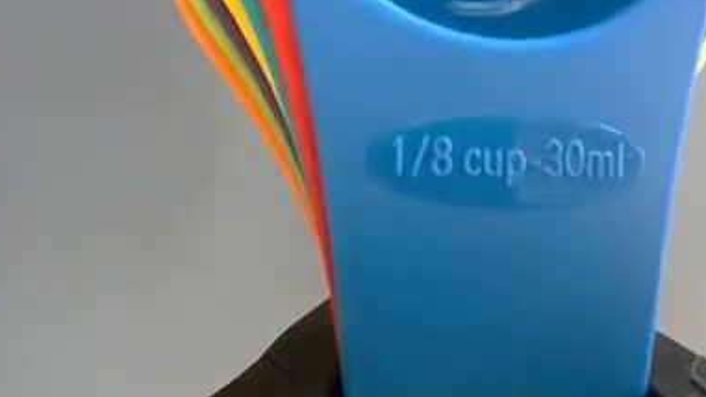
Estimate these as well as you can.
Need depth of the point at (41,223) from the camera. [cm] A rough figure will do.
approximately 21 centimeters
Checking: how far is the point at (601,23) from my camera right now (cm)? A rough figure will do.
approximately 7 centimeters
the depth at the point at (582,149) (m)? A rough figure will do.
approximately 0.07 meters
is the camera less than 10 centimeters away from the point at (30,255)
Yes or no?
no
